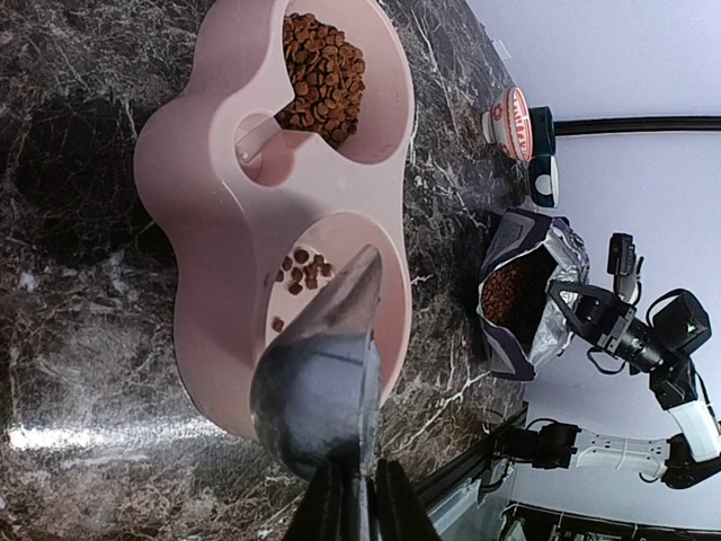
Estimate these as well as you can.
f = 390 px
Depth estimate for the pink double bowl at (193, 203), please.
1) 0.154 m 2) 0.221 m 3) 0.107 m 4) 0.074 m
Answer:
1)
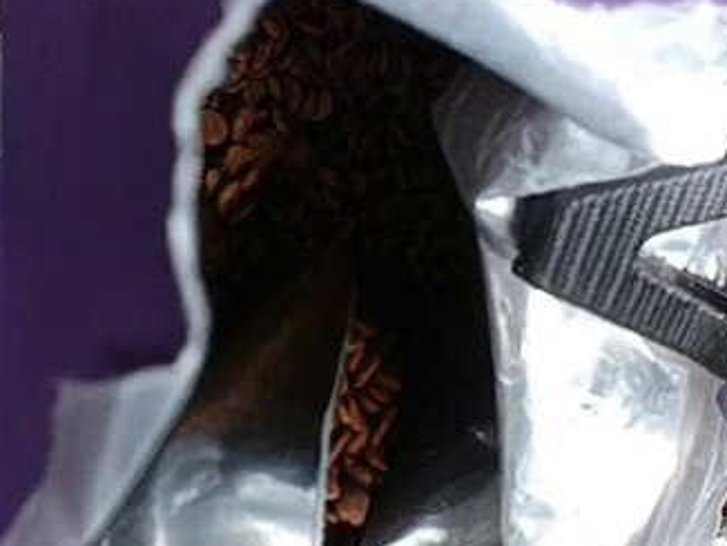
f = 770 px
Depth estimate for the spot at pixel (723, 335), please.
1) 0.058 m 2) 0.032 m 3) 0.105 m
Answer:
3)
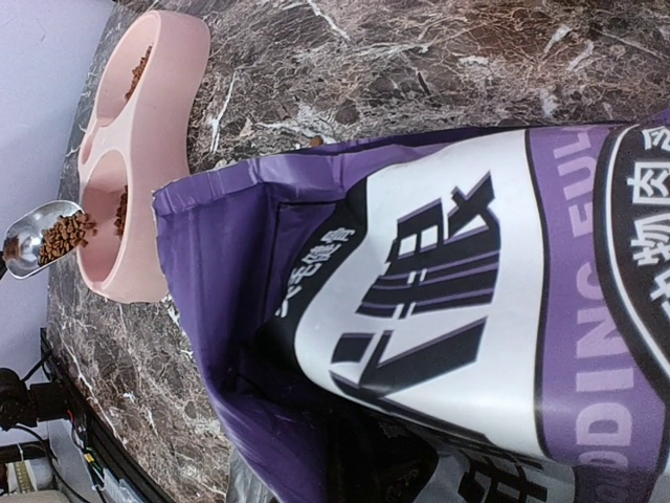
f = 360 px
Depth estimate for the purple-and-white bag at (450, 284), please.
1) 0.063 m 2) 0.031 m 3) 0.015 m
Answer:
1)
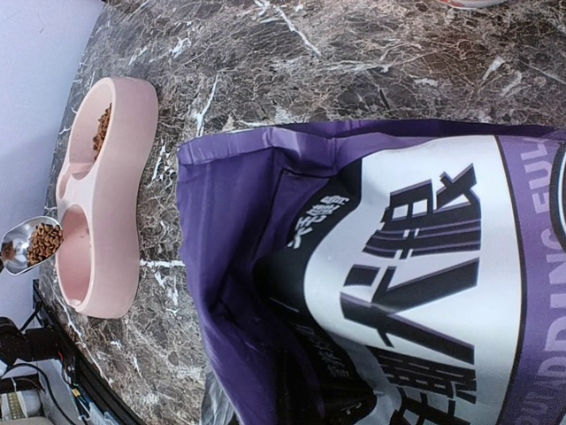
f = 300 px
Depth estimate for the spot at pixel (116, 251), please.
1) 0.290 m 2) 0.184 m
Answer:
1)
